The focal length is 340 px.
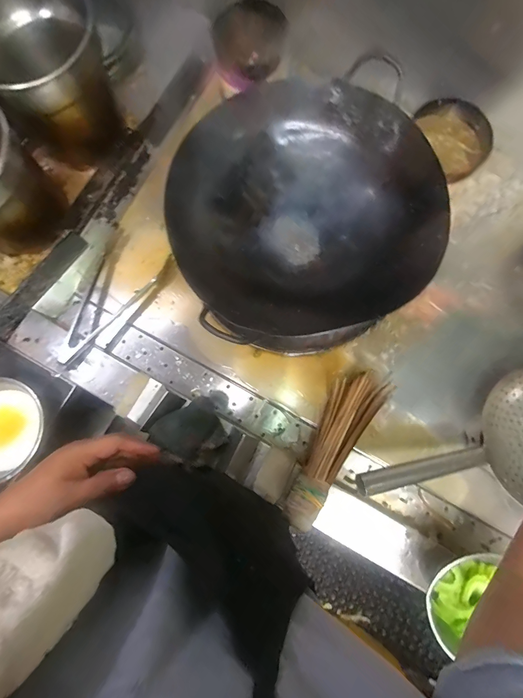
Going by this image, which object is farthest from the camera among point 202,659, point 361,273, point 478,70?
point 478,70

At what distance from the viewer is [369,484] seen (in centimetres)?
51.9

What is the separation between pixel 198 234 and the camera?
0.56m

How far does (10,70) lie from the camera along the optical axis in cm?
63.8

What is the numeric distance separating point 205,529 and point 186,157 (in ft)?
1.94

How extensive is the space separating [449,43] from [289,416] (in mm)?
822

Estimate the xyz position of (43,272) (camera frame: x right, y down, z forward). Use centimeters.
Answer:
(-43.6, -15.2, 68.8)

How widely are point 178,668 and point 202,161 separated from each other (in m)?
0.61

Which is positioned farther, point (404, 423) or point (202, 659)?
point (404, 423)

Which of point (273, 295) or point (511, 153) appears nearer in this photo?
point (273, 295)

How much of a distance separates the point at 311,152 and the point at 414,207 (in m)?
0.23

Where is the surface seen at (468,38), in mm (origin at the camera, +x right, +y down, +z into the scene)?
(415, -620, 687)

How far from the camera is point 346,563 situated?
4.335 ft

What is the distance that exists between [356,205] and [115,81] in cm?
65.8

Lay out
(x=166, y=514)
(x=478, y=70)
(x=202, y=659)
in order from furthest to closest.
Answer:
1. (x=478, y=70)
2. (x=166, y=514)
3. (x=202, y=659)

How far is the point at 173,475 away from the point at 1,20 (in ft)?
2.89

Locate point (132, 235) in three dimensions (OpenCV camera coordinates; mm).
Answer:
(-277, -245, 741)

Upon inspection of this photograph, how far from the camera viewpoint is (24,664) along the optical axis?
0.528 ft

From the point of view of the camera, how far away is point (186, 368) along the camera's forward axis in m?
0.69

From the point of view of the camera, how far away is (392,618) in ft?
4.21

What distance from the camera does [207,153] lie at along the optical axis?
1.841 ft

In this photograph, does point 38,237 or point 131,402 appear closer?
point 131,402

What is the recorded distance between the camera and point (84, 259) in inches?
28.24
